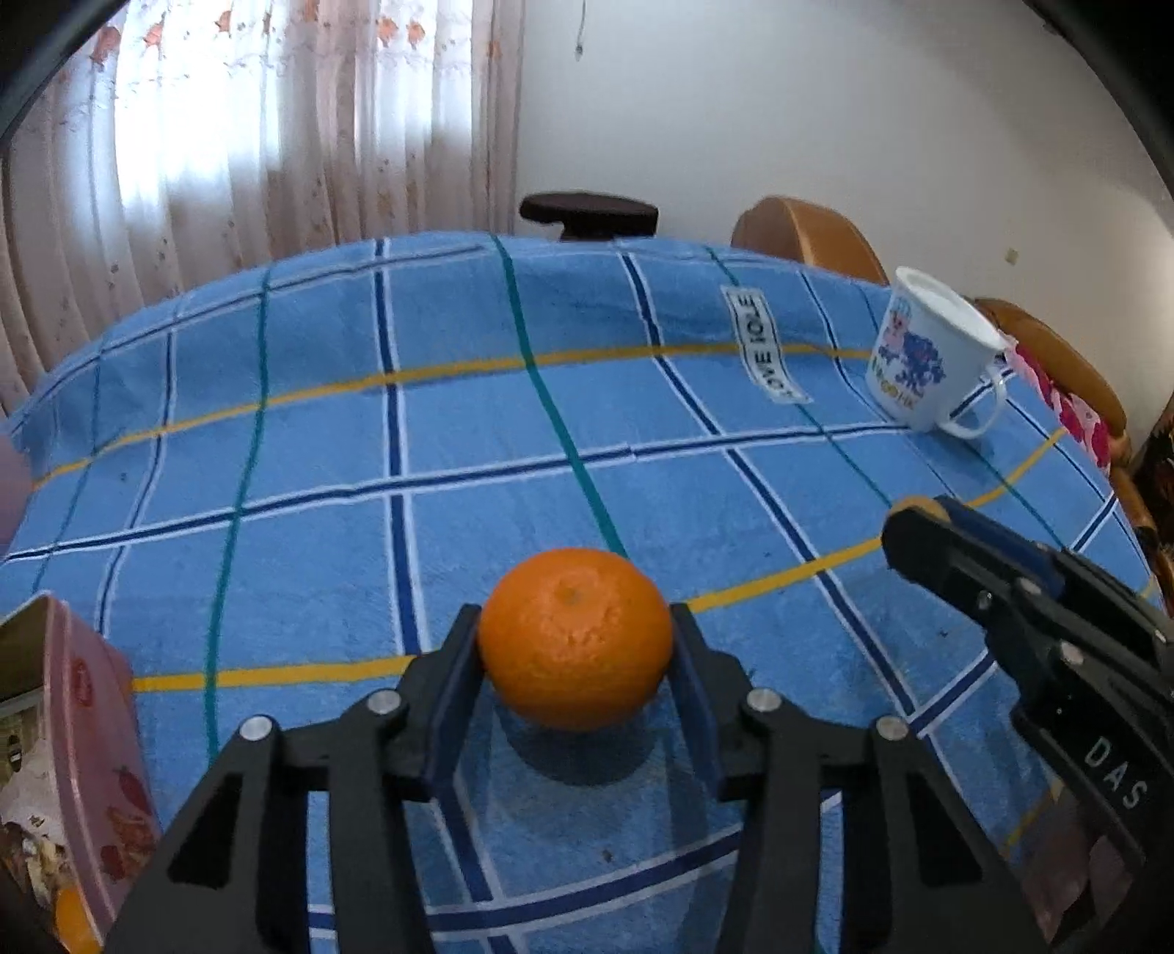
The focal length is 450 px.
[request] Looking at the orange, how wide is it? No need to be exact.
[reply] That'd be about 5 cm.
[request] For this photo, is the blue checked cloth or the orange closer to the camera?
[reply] The orange is closer to the camera.
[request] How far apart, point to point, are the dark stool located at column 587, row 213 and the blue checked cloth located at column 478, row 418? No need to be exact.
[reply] My estimate is 176 cm.
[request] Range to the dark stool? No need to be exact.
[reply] Somewhere near 156 cm.
